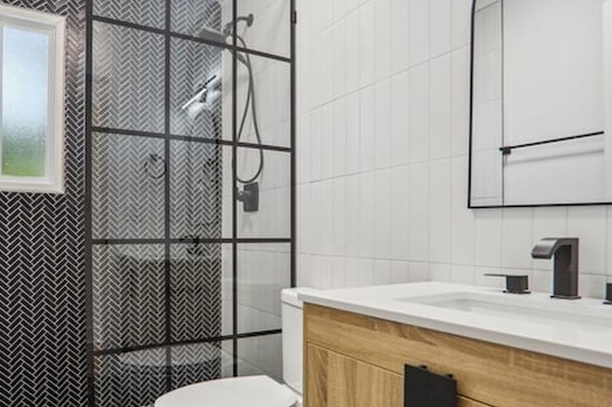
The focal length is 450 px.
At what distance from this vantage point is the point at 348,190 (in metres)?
1.85

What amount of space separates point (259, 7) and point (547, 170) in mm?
1471

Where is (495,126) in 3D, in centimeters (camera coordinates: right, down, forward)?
(53, -22, 136)

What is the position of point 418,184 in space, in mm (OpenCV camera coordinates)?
(367, -59, 1563)

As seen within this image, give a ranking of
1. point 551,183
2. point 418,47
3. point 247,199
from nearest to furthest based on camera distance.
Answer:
1. point 551,183
2. point 418,47
3. point 247,199

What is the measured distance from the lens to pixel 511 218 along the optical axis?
1305 mm

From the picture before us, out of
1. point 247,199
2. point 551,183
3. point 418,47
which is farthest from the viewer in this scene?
point 247,199

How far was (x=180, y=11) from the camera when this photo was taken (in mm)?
1870

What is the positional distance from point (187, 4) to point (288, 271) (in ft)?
4.07

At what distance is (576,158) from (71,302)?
235cm

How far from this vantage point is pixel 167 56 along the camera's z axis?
183 cm

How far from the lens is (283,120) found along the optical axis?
218 cm

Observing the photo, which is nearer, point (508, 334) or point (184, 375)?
point (508, 334)

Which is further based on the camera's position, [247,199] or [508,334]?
[247,199]

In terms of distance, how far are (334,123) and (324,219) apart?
407 mm

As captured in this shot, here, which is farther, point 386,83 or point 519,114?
point 386,83

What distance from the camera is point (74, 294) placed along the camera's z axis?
93.0 inches

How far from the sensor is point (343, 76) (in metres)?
1.91

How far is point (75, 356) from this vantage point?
7.64ft

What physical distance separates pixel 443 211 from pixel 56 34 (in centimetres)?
221

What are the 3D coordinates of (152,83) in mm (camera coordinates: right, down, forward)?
(-615, -478, 1791)

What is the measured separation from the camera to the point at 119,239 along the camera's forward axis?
1.69 metres

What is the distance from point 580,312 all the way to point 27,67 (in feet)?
8.62
